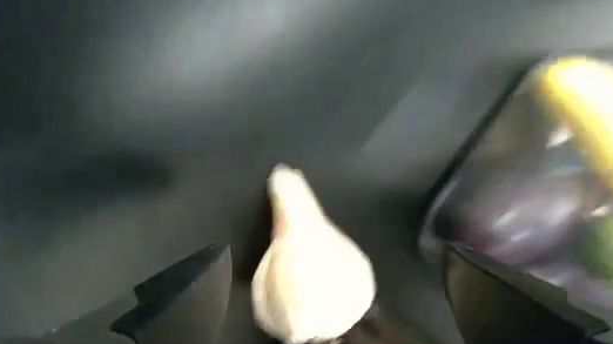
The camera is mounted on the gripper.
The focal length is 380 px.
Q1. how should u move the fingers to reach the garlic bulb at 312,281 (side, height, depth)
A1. left: 0.008m; down: 0.024m; forward: 0.027m

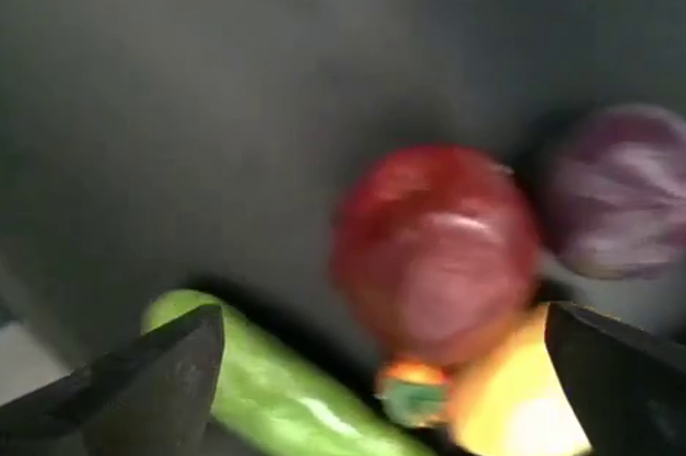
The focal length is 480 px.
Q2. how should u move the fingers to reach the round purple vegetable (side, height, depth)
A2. right: 0.093m; up: 0.019m; forward: 0.072m

